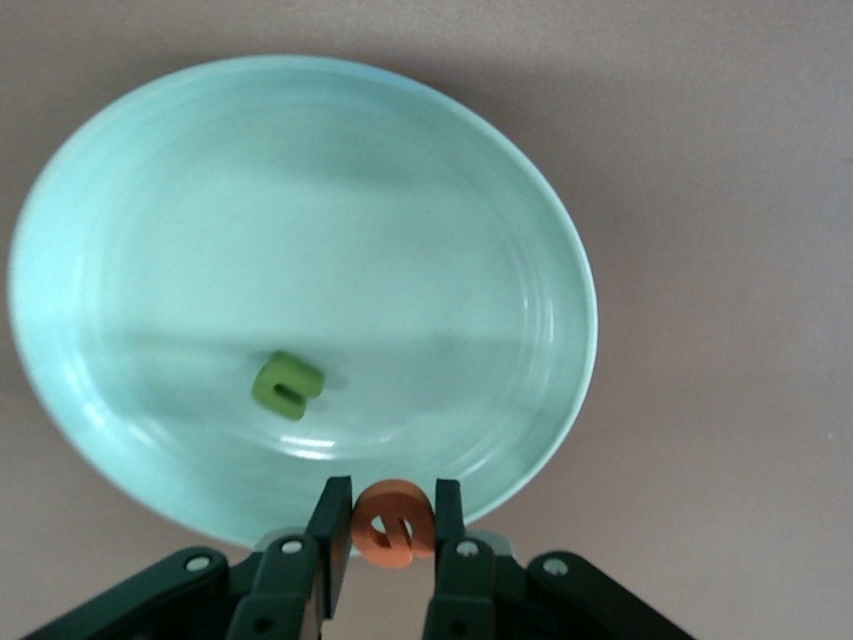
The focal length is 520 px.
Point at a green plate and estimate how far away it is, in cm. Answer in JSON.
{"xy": [160, 200], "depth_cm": 17.2}
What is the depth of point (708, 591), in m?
0.293
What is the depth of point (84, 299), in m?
0.179
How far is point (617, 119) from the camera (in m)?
0.172
